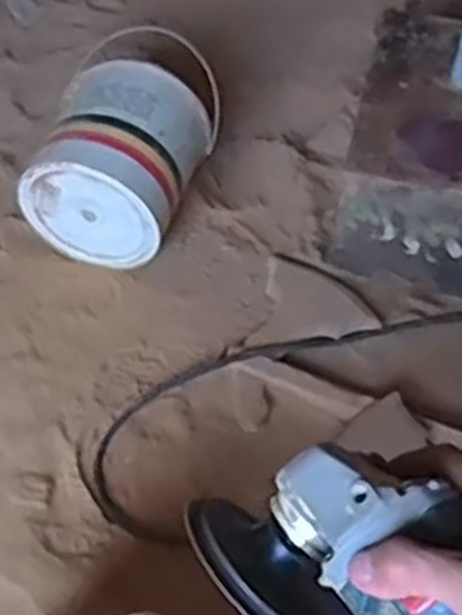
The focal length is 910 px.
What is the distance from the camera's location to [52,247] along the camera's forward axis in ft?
3.656

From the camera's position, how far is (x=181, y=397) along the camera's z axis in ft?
3.312

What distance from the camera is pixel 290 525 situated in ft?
1.574

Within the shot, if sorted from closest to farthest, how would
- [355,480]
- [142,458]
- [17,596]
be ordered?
[355,480]
[17,596]
[142,458]

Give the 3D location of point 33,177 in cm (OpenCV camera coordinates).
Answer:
(-22.7, -14.9, 102.9)

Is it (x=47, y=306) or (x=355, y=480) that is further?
(x=47, y=306)

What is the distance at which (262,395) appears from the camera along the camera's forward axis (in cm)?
100.6

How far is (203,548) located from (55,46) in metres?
1.065

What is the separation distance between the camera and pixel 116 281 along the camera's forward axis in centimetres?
110.7

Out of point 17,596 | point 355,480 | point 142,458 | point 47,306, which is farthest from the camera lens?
point 47,306

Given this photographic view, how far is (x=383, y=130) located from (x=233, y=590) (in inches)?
27.79

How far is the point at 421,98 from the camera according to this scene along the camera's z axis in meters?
1.094

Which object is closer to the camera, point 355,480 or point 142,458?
point 355,480

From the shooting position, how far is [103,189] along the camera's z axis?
1.017 m

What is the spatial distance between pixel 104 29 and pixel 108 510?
79.6cm

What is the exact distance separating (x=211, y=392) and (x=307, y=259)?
22.8 centimetres

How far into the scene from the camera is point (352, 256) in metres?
1.124

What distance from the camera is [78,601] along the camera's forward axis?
85.8 centimetres

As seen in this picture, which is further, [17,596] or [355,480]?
[17,596]

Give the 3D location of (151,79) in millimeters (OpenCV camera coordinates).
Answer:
(-95, -271, 1079)

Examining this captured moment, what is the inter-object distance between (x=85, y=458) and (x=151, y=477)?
7.3cm

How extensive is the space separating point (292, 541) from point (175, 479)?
18.86 inches

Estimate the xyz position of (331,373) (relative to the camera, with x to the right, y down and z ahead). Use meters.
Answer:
(0.108, 0.072, 1.023)
